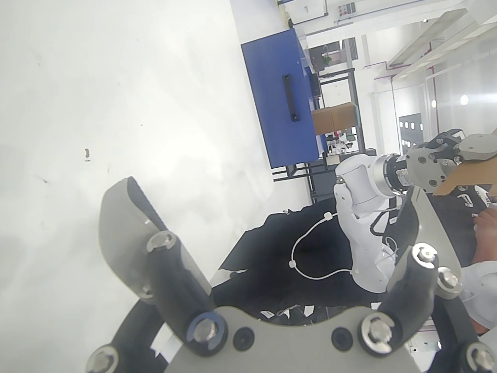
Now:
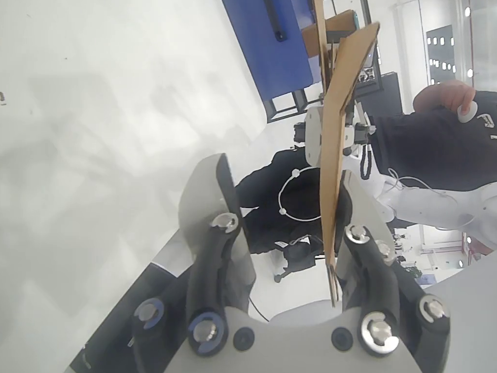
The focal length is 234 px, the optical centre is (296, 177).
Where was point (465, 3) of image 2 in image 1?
[431, 96]
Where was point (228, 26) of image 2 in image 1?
[252, 104]
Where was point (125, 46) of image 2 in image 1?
[184, 118]
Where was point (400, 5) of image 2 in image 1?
[377, 94]
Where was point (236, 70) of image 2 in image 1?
[255, 141]
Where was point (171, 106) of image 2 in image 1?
[209, 172]
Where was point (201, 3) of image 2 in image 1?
[236, 85]
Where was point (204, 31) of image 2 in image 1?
[236, 108]
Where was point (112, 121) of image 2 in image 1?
[167, 184]
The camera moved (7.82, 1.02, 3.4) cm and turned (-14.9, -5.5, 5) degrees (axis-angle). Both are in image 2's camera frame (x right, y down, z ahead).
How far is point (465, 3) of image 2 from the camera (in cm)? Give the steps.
Match in image 1: (431, 96)
Lens distortion: too large to triangulate
Depth ≈ 560.6 cm
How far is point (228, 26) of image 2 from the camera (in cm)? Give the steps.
Match in image 1: (252, 104)
Lens distortion: too large to triangulate
Depth ≈ 55.5 cm
